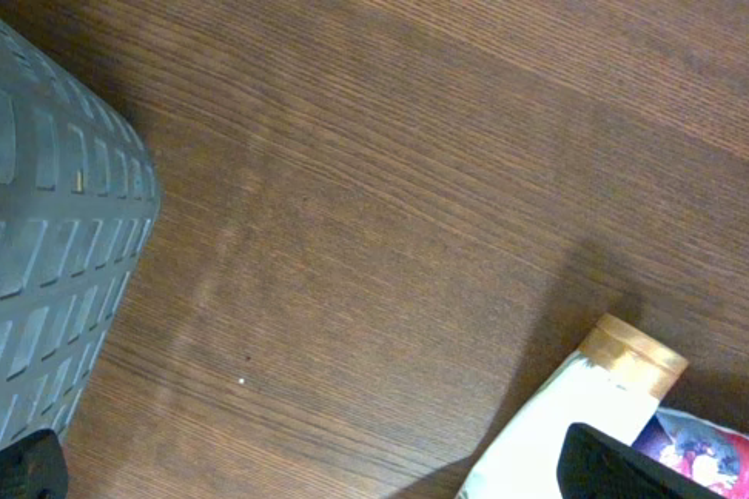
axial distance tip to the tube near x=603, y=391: 14.4 cm
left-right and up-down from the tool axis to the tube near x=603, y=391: right by 15.6 cm / down by 10.1 cm
